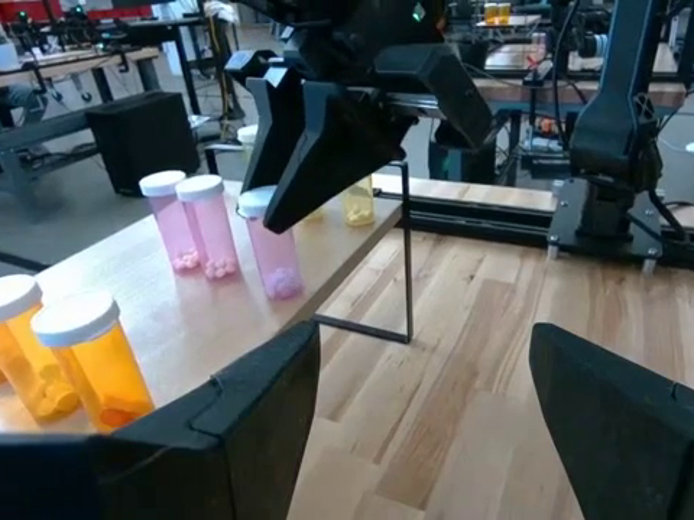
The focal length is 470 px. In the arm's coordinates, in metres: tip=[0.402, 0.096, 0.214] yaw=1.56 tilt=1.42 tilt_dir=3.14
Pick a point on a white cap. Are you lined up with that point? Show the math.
White cap: at (5, 296)
Spot straight below the gripper: below the image
Gap right in the image ≈ -0.161 m
Gap up in the image ≈ 0.063 m
Image right, in the arm's axes = (cos(yaw), sin(yaw)) = (cos(1.56), sin(1.56)) = (0.011, 1.000)
Image up, in the arm's axes = (-sin(yaw), cos(yaw)) = (-1.000, 0.011)
Move = gap right × image right + gap up × image up = -0.161 × (0.011, 1.000) + 0.063 × (-1.000, 0.011) = (-0.065, -0.160) m
New position = tip + move = (0.402, 0.096) + (-0.065, -0.160) = (0.337, -0.064) m
Distance to move = √((-0.065)² + (-0.160)²) = 0.173 m
Lined up (within 0.02 m)? 0.173 ≥ 0.02, so no
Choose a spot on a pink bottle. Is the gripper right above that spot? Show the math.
Pink bottle: at (275, 246)
Spot straight below the gripper: below the image
Gap right in the image ≈ -0.078 m
Gap up in the image ≈ 0.144 m
Image right, in the arm's axes = (cos(yaw), sin(yaw)) = (cos(1.56), sin(1.56)) = (0.011, 1.000)
Image up, in the arm's axes = (-sin(yaw), cos(yaw)) = (-1.000, 0.011)
Move = gap right × image right + gap up × image up = -0.078 × (0.011, 1.000) + 0.144 × (-1.000, 0.011) = (-0.145, -0.076) m
New position = tip + move = (0.402, 0.096) + (-0.145, -0.076) = (0.257, 0.020) m
Distance to move = √((-0.145)² + (-0.076)²) = 0.164 m
Lined up (within 0.02 m)? 0.164 ≥ 0.02, so no
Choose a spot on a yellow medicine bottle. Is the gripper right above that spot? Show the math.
Yellow medicine bottle: at (75, 325)
Spot straight below the gripper: below the image
Gap right in the image ≈ -0.119 m
Gap up in the image ≈ 0.042 m
Image right, in the arm's axes = (cos(yaw), sin(yaw)) = (cos(1.56), sin(1.56)) = (0.011, 1.000)
Image up, in the arm's axes = (-sin(yaw), cos(yaw)) = (-1.000, 0.011)
Move = gap right × image right + gap up × image up = -0.119 × (0.011, 1.000) + 0.042 × (-1.000, 0.011) = (-0.043, -0.119) m
New position = tip + move = (0.402, 0.096) + (-0.043, -0.119) = (0.359, -0.023) m
Distance to move = √((-0.043)² + (-0.119)²) = 0.127 m
Lined up (within 0.02 m)? 0.127 ≥ 0.02, so no
